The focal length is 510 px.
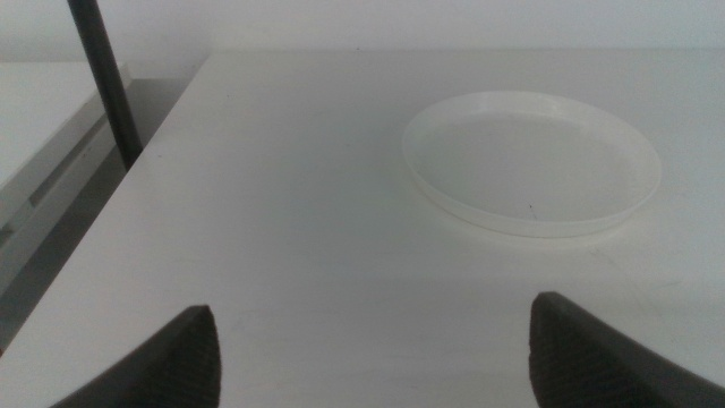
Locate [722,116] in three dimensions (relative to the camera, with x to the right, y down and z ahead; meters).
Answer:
(0.320, -0.078, 0.457)

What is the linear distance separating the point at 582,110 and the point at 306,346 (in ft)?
1.031

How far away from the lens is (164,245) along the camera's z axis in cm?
33.4

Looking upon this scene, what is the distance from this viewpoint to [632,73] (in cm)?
53.2

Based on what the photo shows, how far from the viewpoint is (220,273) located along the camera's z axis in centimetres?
31.3

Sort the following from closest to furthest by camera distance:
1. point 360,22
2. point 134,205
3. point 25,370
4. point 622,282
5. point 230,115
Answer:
point 25,370 < point 622,282 < point 134,205 < point 230,115 < point 360,22

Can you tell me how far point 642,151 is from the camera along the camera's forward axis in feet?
1.268

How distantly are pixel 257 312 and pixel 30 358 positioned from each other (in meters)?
0.117

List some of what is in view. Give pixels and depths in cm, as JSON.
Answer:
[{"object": "dark upright post", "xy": [104, 78], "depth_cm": 38.8}, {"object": "white bowl", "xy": [532, 161], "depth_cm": 39.8}]

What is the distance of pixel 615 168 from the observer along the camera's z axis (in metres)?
0.387

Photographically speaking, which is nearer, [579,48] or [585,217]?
[585,217]

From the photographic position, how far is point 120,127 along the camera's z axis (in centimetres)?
40.7

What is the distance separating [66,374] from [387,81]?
1.262 feet

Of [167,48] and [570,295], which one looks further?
[167,48]

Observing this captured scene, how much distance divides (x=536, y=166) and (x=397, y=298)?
172 mm

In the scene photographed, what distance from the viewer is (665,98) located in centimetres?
48.4

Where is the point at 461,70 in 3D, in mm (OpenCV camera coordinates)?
(105, -141, 543)

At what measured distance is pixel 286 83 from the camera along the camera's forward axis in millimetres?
527
